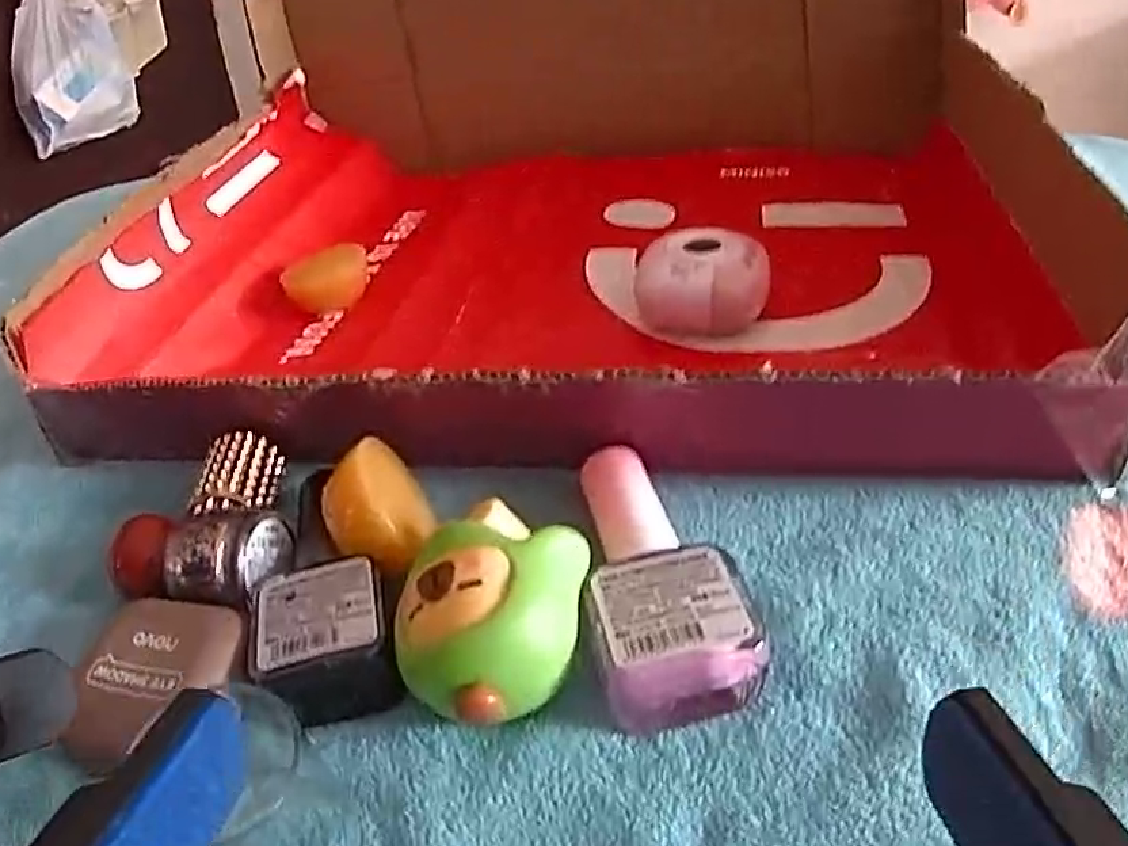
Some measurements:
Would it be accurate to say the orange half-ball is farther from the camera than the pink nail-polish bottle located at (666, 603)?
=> yes
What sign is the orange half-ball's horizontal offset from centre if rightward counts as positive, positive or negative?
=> negative
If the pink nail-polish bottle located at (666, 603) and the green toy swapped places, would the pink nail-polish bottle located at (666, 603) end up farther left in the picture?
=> yes
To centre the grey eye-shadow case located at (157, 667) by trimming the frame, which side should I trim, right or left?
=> right
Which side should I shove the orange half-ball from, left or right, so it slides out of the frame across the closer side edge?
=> right
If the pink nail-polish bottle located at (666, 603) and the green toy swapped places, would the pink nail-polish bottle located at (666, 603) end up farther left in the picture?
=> yes
